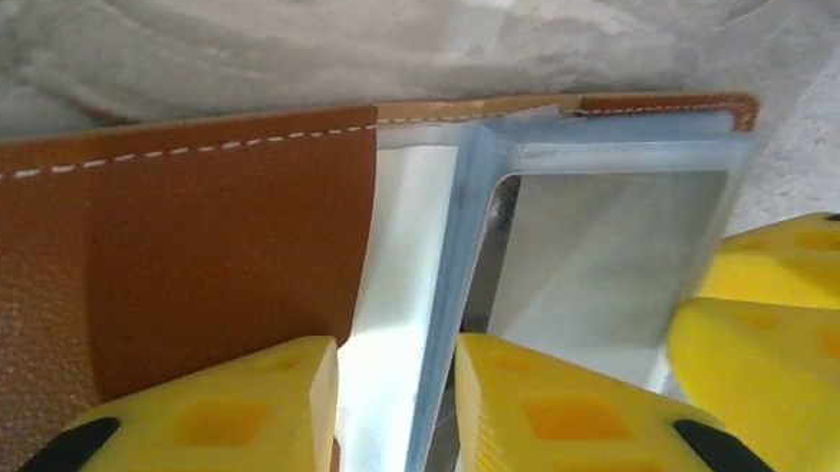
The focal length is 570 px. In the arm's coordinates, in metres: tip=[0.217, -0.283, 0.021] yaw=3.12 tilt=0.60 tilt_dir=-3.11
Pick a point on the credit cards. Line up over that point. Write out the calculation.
Credit cards: pixel (402, 240)
Spot straight below the gripper: (383, 351)
Offset right in the picture ≈ 0.005 m
Offset up in the picture ≈ 0.020 m
Picture right, in the arm's axes = (cos(yaw), sin(yaw)) = (cos(3.12), sin(3.12)) = (-1.000, 0.022)
Picture up, in the arm's axes = (-sin(yaw), cos(yaw)) = (-0.022, -1.000)
Move = offset right × picture right + offset up × picture up = 0.005 × (-1.000, 0.022) + 0.020 × (-0.022, -1.000) = (-0.005, -0.020) m
Target = tip + move = (0.217, -0.283) + (-0.005, -0.020) = (0.212, -0.303) m
Distance to move = √((-0.005)² + (-0.020)²) = 0.021 m
Already lined up (within 0.02 m)? 0.021 ≥ 0.02, so no
